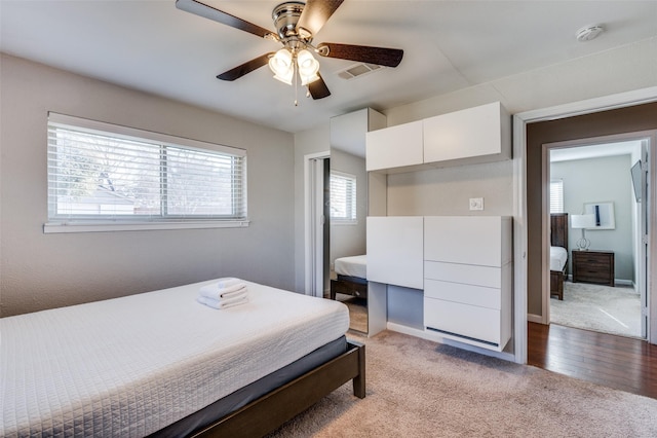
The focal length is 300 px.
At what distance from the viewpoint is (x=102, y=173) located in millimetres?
2635

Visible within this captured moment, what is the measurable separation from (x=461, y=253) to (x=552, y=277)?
306 centimetres

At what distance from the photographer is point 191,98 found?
2.98 metres

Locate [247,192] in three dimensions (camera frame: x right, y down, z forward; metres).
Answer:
(-0.99, -0.32, 3.70)

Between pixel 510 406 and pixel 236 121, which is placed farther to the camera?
pixel 236 121

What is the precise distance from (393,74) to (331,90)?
603 millimetres

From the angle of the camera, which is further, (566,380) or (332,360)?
(566,380)

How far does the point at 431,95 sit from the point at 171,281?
3.13 meters

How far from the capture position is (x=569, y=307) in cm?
408

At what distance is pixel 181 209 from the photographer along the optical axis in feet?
10.4

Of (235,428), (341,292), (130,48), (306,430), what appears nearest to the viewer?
(235,428)

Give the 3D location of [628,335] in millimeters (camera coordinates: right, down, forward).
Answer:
(3097, 1202, 3113)

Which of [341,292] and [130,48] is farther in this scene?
[341,292]

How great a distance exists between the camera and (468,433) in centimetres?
171

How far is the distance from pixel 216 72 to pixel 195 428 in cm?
242

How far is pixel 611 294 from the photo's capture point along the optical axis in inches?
185

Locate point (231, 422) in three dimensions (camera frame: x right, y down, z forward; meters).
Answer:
(-0.44, 0.91, 1.36)

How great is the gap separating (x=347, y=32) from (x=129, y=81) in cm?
195

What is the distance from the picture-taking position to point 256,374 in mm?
1499

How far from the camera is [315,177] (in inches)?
163

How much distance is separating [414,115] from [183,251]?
2.75 metres

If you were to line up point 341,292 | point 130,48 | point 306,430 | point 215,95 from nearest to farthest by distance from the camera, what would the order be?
point 306,430
point 130,48
point 215,95
point 341,292

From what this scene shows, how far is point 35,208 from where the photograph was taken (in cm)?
227
